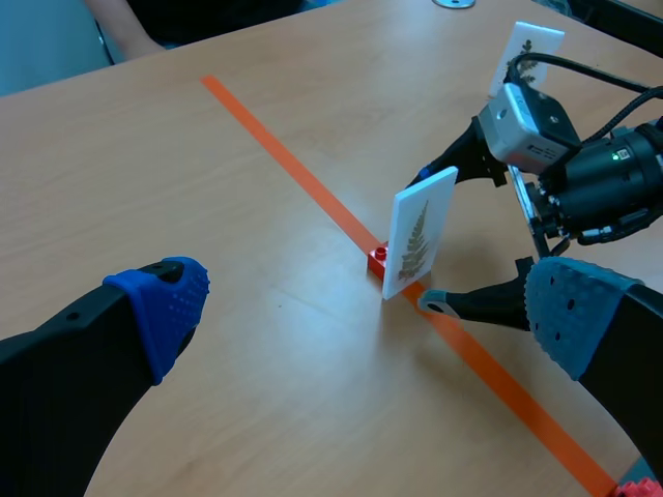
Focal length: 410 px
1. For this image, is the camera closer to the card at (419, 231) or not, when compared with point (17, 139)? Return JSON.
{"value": true}
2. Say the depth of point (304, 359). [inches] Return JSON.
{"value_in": 12.3}
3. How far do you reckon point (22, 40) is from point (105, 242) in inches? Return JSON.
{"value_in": 30.4}
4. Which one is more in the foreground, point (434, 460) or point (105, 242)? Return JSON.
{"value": "point (434, 460)"}
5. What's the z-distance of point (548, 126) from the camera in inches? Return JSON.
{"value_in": 8.6}
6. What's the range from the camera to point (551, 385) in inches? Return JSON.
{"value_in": 12.0}
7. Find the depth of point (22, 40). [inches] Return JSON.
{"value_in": 32.9}
